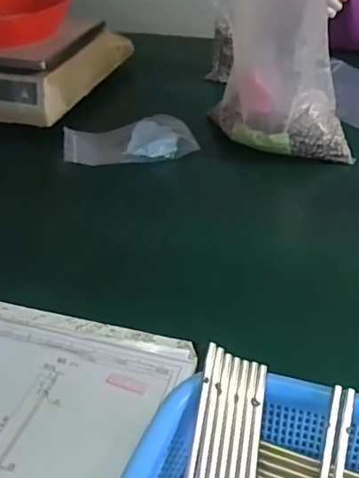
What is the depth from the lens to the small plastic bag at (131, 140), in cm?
76.0
